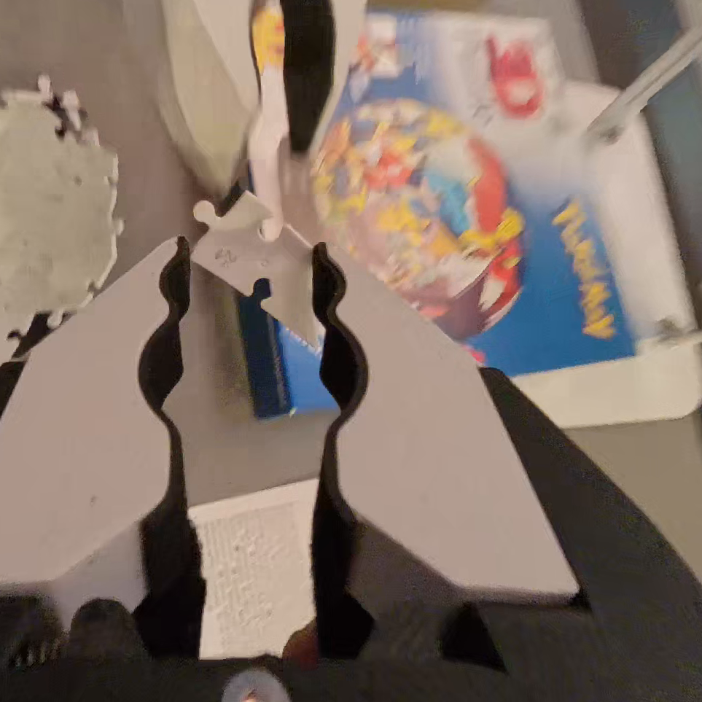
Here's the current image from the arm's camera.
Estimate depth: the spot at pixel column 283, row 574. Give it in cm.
About 27.1 cm.
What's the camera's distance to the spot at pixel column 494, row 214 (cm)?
About 30.0 cm.
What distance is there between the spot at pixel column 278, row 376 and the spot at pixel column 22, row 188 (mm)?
About 132 mm.
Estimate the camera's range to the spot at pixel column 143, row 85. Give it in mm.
About 275 mm.
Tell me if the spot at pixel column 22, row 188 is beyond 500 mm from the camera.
No.
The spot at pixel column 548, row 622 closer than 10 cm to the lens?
Yes.
